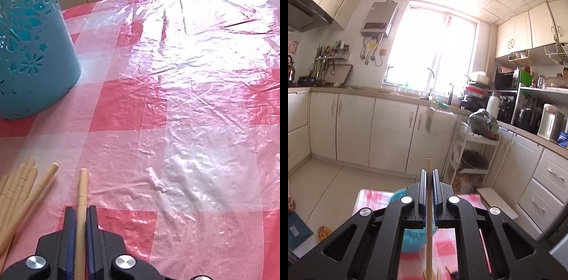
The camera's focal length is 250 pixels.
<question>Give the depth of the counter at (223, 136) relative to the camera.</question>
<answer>0.144 m</answer>
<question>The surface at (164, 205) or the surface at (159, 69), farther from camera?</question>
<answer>the surface at (159, 69)</answer>
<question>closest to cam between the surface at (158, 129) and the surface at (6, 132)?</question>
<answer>the surface at (158, 129)</answer>
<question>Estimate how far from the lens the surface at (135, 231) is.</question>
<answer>0.118 m</answer>
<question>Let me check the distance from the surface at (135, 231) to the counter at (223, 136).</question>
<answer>0.076 m</answer>
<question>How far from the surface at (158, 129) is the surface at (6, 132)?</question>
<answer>0.134 m</answer>
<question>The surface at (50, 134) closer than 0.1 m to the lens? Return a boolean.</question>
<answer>false</answer>
